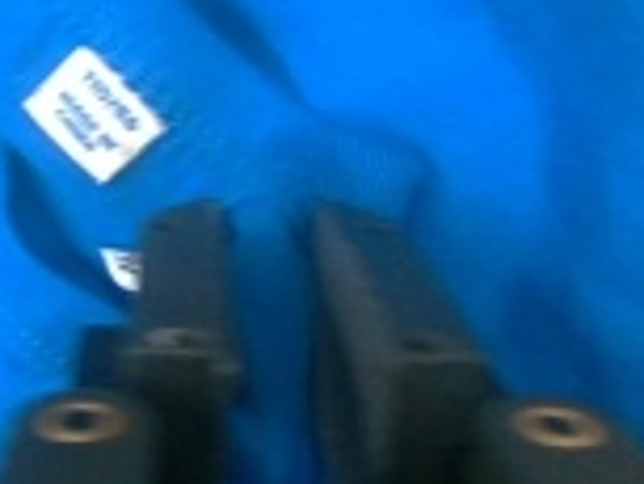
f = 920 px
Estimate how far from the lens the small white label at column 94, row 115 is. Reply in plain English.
I'd say 4.9 inches.
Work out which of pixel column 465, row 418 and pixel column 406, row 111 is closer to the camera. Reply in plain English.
That would be pixel column 465, row 418.
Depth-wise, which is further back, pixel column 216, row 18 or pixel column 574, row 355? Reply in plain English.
Pixel column 216, row 18 is farther.
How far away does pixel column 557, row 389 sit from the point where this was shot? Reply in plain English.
Looks like 4.0 inches.
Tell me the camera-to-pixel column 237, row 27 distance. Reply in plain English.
Approximately 4.8 inches.
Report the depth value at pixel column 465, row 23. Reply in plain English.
4.2 inches.
